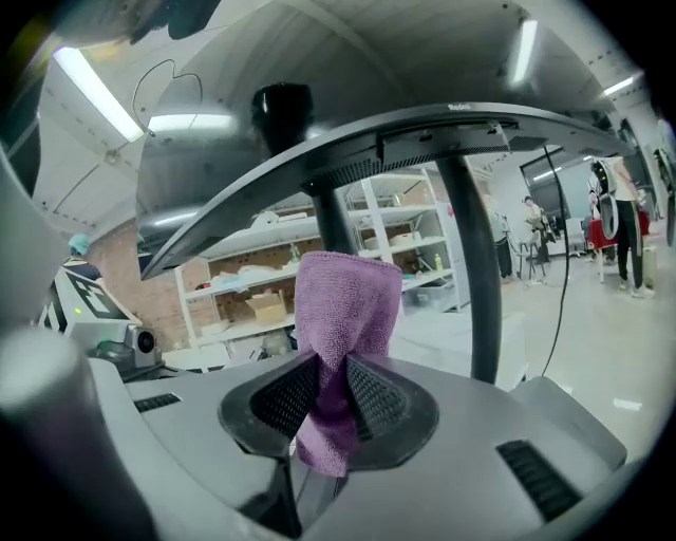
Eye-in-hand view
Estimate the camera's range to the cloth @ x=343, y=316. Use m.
0.102 meters

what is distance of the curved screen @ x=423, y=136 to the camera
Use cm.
10.0 centimeters

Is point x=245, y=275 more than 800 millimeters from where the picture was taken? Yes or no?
yes

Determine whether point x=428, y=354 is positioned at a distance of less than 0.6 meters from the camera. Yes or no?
no

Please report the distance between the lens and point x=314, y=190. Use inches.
7.1 inches

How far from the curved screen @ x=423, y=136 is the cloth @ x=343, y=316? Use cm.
15.8 centimeters

